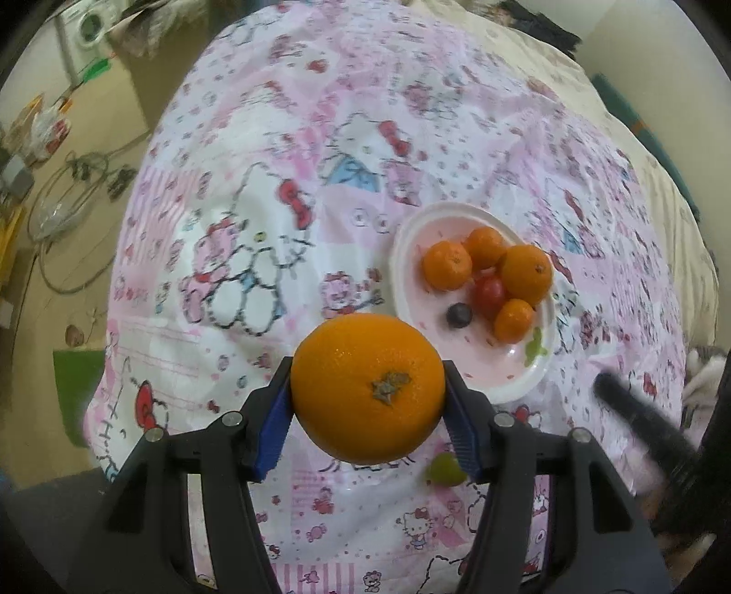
Find the distance between the red tomato near (489, 292) and the camera. Report lengths in inches. No need to be exact.
=> 10 in
Quick sanity check: the pink Hello Kitty cloth near (283, 191) more than 6.1 in out from the camera? True or false?
=> true
Checking: how far is the green grape near (444, 469) from the pink Hello Kitty cloth near (283, 191) in inches? No need to be exact.
=> 10 in
how much behind the green grape near (444, 469) is the dark grape near (458, 315)
Report lengths in inches. No need to be exact.
=> 2 in
So how far away from us is the white plate near (407, 237) in this picture in inches? No need to be exact.
=> 9 in
Which is further into the scene, pixel (217, 120) or pixel (363, 423)?
=> pixel (217, 120)
What's the distance from my viewpoint to pixel (197, 94) in inches? No need to be exact.
=> 8 in
